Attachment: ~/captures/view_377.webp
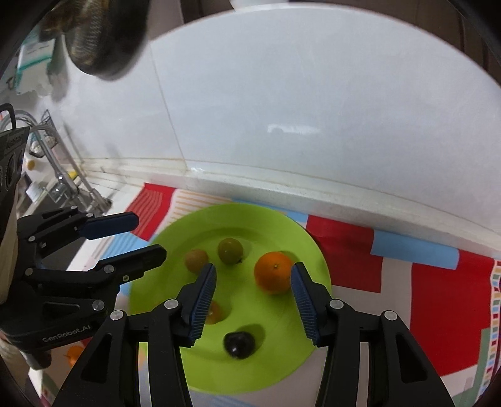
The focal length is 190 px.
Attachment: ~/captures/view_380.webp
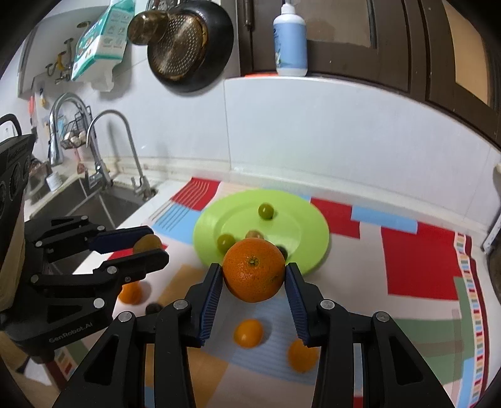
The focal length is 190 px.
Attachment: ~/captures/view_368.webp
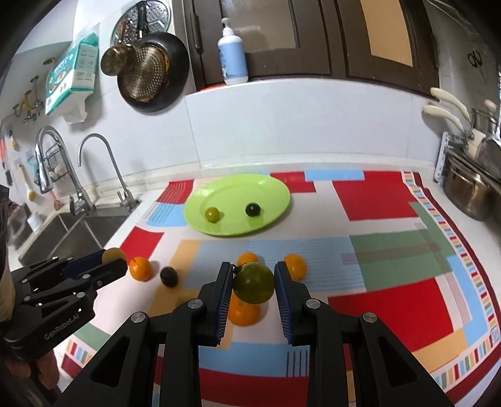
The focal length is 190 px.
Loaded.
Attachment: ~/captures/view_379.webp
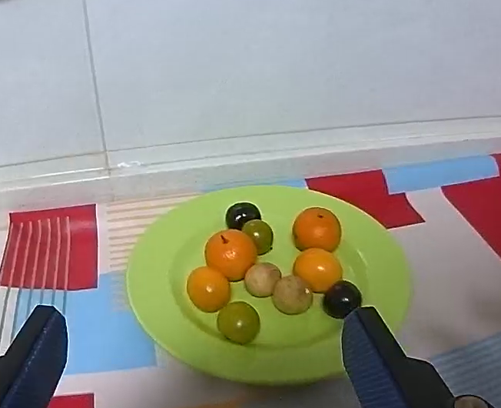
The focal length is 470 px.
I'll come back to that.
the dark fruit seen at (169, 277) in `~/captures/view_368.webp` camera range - 24 centimeters
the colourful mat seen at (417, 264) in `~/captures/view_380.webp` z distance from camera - 24 centimeters
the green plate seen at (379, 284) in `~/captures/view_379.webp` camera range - 35 centimeters
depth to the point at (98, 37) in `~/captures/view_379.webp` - 36 centimeters
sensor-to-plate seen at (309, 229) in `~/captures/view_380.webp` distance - 31 centimeters
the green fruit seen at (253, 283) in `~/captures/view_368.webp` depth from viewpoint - 11 centimeters
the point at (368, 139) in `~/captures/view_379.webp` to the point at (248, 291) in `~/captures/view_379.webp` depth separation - 13 centimeters
